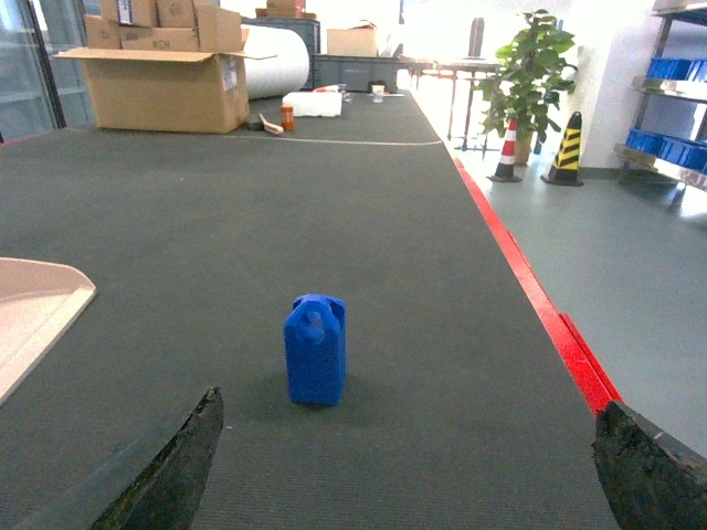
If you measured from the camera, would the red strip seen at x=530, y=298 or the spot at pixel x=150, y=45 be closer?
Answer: the red strip seen at x=530, y=298
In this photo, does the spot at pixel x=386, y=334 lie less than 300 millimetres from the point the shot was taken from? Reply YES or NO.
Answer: NO
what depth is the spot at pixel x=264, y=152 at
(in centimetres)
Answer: about 124.1 centimetres
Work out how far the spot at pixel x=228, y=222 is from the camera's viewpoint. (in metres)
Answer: about 0.775 metres
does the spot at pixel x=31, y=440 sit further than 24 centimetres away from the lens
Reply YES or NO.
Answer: YES
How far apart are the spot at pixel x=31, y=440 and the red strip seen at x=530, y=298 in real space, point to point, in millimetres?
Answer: about 532 millimetres
